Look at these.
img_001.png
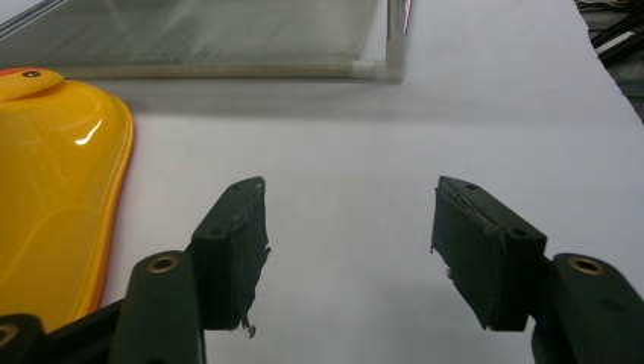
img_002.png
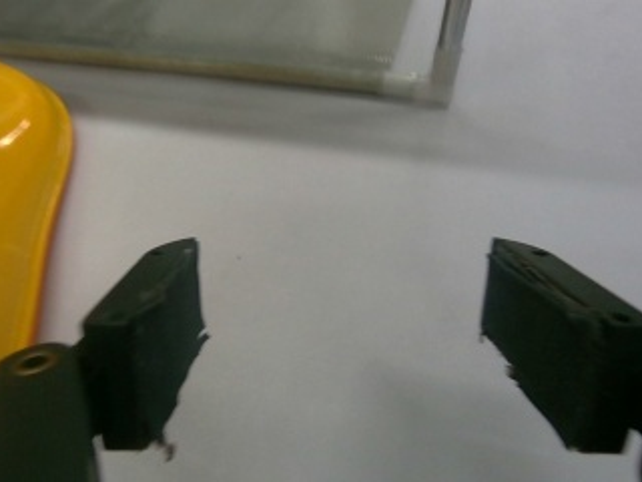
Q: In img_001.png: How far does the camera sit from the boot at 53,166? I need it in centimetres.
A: 18.1 centimetres
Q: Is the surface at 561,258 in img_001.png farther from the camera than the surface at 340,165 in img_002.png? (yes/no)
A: no
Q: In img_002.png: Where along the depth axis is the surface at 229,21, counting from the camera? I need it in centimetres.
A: 26.9 centimetres
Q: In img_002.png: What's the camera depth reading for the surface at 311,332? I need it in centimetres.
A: 14.3 centimetres
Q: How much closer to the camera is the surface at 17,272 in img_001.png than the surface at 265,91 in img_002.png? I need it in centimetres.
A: 6.8 centimetres
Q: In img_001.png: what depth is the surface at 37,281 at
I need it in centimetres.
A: 15.2 centimetres
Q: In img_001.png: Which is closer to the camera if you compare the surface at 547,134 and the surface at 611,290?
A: the surface at 611,290
